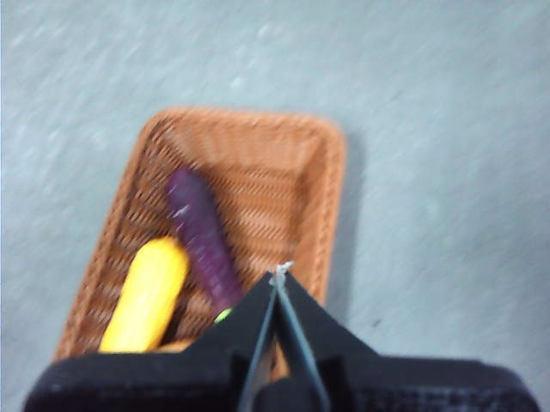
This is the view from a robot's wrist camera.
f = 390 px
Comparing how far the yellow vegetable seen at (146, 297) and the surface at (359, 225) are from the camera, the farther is the surface at (359, 225).
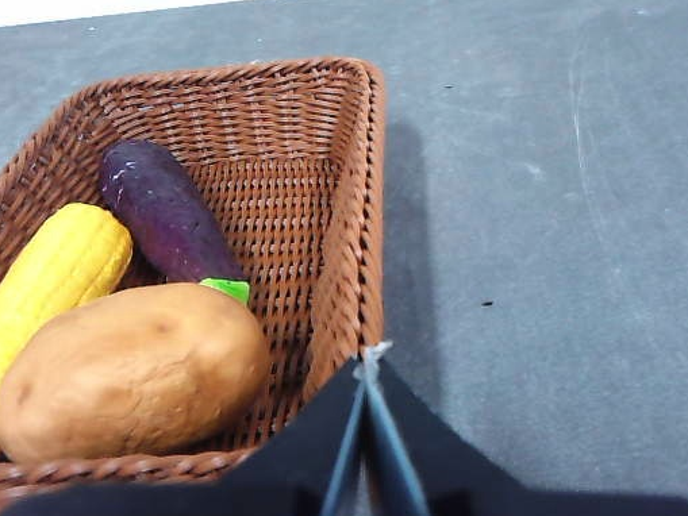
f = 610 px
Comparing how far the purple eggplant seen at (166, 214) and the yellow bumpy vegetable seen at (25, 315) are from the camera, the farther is the purple eggplant.
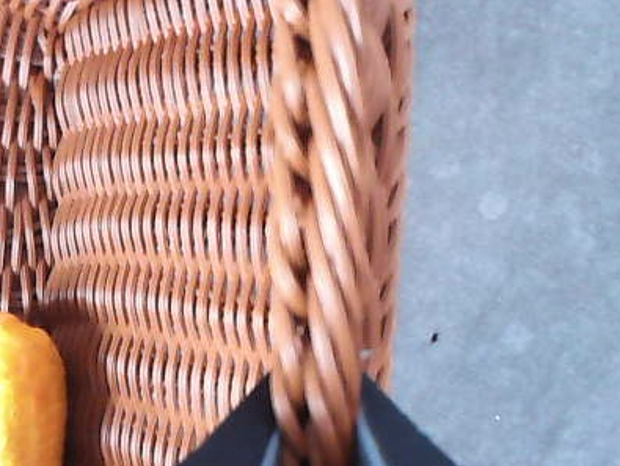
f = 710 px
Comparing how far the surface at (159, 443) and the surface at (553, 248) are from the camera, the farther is the surface at (553, 248).
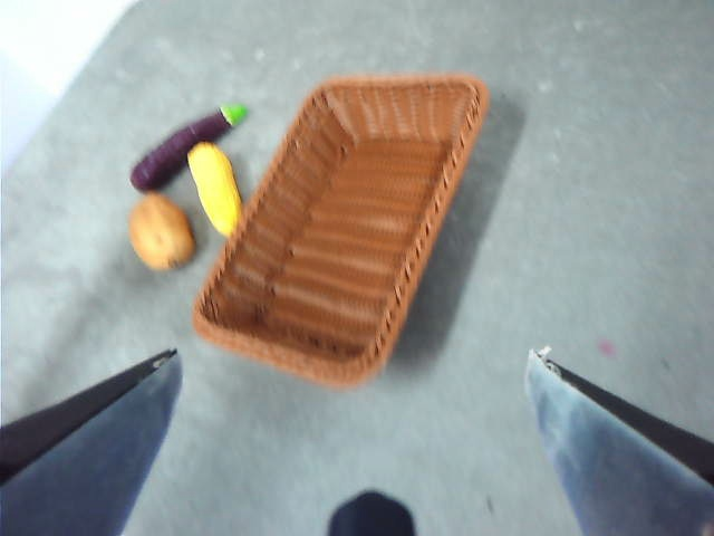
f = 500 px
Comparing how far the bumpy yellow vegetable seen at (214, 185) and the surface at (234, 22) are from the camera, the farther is the surface at (234, 22).
